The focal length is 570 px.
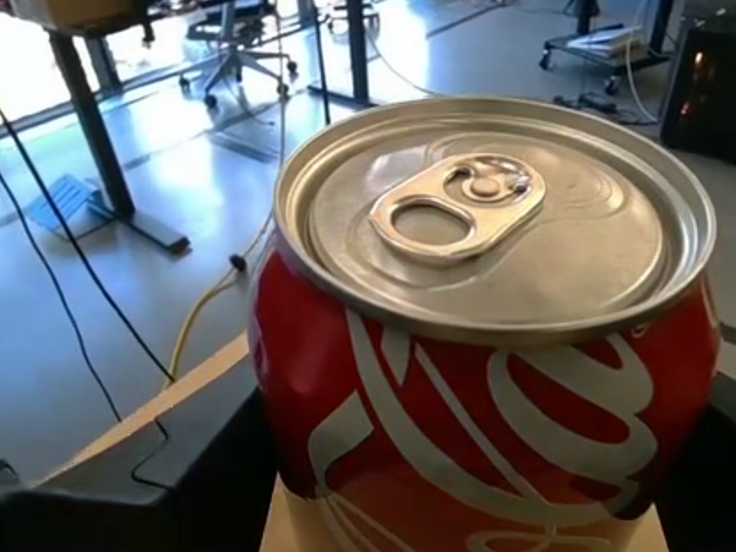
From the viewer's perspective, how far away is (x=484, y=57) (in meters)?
3.543

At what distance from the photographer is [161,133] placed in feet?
10.019

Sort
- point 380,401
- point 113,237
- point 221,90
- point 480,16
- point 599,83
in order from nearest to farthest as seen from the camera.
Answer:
point 380,401 < point 113,237 < point 599,83 < point 221,90 < point 480,16

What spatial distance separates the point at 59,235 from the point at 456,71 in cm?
230.3

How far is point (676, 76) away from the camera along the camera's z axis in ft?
7.821

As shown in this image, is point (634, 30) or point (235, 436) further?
point (634, 30)

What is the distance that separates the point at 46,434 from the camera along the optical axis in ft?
5.153

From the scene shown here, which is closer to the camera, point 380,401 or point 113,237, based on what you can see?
point 380,401

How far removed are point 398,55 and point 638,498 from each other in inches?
151.10

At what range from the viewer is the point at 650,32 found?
3097 millimetres

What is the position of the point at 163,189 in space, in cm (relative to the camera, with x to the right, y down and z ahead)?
(-90.6, -38.4, 256.3)

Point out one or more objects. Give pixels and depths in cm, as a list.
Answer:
- red canned beverage (491, 380): 6.0 cm

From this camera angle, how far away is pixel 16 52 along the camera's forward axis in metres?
3.019

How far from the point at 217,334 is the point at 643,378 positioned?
1808 mm

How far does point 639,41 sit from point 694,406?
3.668 m

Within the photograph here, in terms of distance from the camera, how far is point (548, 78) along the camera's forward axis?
10.460 feet

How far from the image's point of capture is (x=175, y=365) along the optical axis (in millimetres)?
1682

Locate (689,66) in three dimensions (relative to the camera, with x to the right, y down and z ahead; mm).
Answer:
(1344, -879, 2327)
